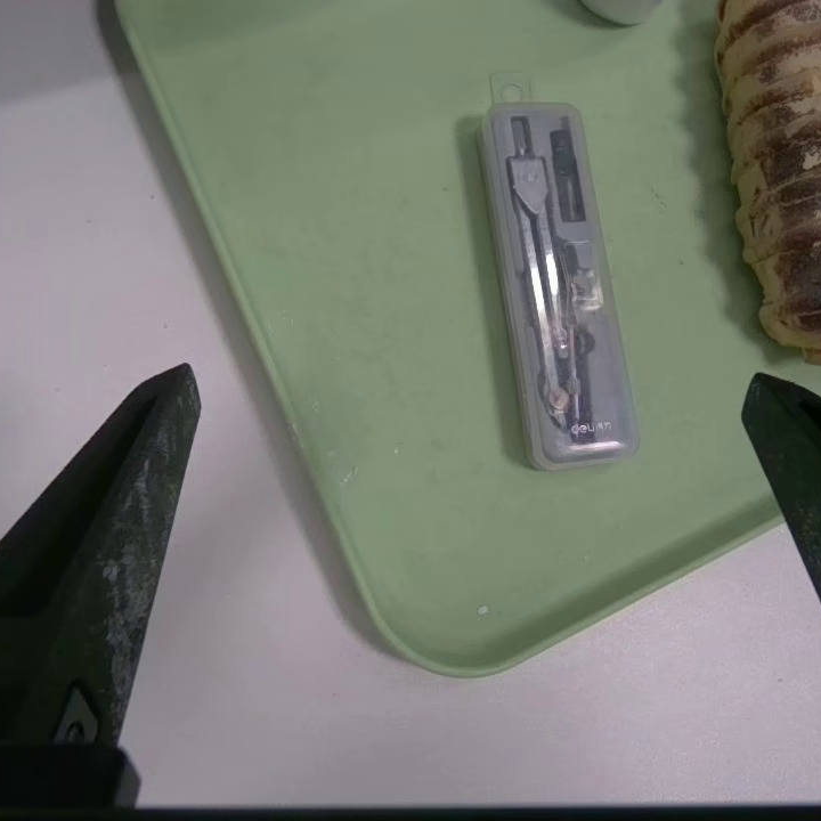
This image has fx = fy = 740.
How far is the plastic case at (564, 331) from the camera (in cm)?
25.1
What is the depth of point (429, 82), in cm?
25.8
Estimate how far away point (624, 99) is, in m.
0.27
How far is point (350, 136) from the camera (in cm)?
24.9
